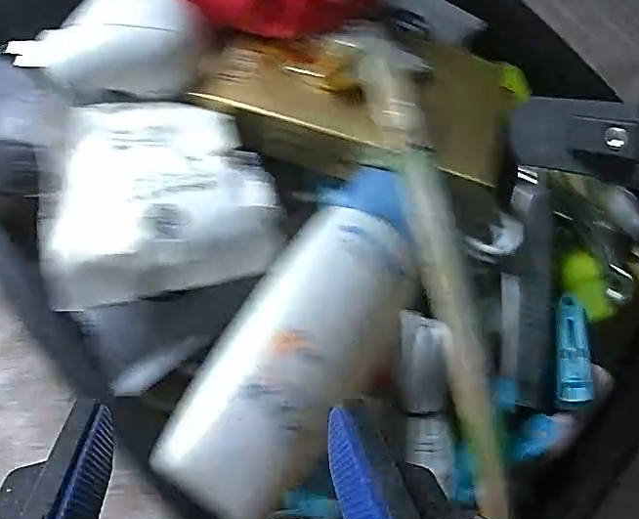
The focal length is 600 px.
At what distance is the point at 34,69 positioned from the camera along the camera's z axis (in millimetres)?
213

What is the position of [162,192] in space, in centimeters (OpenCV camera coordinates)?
(-5.4, -2.3, 20.1)

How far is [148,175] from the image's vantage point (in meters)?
0.20

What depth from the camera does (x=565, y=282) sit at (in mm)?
248

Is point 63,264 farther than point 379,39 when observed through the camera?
No

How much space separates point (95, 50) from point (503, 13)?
22.5 centimetres

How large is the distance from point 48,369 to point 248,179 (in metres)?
0.11

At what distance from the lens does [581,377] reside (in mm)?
227

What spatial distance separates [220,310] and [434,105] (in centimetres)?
12.2

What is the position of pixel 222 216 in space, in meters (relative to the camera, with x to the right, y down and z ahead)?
(-0.033, -0.015, 0.205)

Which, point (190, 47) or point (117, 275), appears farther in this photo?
point (190, 47)

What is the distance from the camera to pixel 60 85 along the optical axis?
0.21 m

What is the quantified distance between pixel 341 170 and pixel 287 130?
0.090 feet

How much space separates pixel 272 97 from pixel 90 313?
0.11 m

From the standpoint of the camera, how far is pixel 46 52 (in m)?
0.21

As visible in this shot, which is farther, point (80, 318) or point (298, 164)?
point (298, 164)

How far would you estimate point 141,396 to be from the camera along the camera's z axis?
0.606ft

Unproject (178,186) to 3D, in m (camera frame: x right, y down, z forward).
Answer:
(-0.049, -0.026, 0.204)

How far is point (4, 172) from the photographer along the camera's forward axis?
0.622ft

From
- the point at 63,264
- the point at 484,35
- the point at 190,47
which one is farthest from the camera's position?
the point at 484,35

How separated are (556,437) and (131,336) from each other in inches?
6.69

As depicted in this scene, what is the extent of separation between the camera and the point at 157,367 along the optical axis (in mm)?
188

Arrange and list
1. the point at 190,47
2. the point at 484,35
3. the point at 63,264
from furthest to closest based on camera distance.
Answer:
the point at 484,35
the point at 190,47
the point at 63,264
